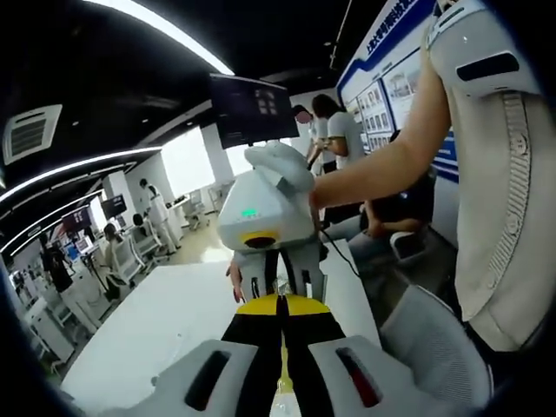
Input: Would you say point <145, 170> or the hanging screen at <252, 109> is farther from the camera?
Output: point <145, 170>
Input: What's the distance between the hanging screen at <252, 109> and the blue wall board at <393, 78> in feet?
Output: around 6.0 ft
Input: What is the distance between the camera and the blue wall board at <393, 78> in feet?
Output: around 4.6 ft
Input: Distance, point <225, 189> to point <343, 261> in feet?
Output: around 15.3 ft
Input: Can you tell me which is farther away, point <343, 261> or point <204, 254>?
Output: point <204, 254>
